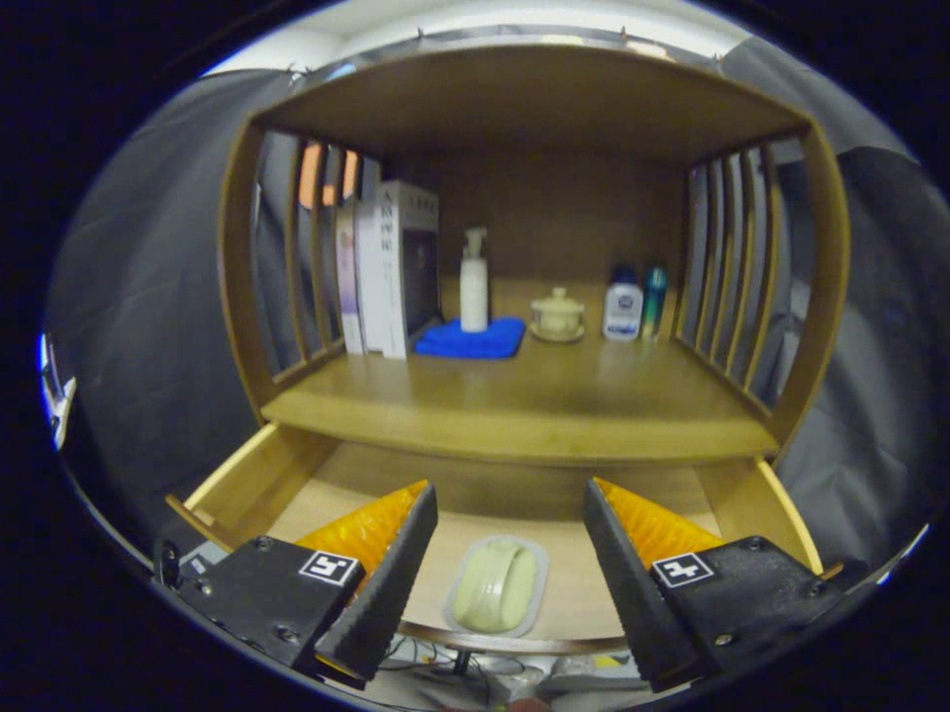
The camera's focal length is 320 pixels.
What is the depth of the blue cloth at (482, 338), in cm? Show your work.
Real span: about 14.2 cm
Edge pixels: (421, 338), (521, 338)
Apparent span = 521 - 421 = 100 px
Depth = focal length * real span / apparent span = 320 * 14.2 / 100 = 45.4 cm
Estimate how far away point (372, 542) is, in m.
0.083
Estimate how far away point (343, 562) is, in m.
0.062
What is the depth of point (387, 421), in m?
0.266
